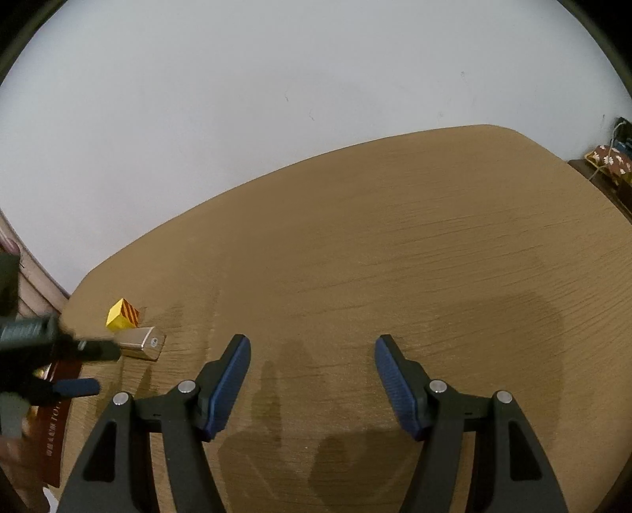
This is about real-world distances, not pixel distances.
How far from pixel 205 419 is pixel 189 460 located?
0.019 meters

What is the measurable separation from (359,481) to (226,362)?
3.36 inches

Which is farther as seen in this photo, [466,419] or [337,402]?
[337,402]

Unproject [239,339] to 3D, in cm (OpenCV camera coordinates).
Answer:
(-3.4, 3.0, 10.6)

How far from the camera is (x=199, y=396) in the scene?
7.0 centimetres

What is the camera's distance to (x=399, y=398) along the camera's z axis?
78 mm

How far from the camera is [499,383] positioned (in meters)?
0.088

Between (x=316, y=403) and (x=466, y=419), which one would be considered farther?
(x=316, y=403)

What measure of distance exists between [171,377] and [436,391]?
0.193 meters

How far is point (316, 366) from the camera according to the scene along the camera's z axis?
0.441ft

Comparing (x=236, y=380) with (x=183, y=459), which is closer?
(x=183, y=459)

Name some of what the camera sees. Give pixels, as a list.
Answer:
- cube (123, 315)
- tin (144, 342)
- table (395, 257)

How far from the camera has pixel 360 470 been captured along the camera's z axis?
0.088m

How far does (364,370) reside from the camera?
12.3cm

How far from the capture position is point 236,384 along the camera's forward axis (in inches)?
3.52

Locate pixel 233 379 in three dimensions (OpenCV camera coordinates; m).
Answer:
(-0.032, 0.042, 0.088)

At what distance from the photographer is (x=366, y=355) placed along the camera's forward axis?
0.128 metres

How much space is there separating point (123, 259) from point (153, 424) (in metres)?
0.529
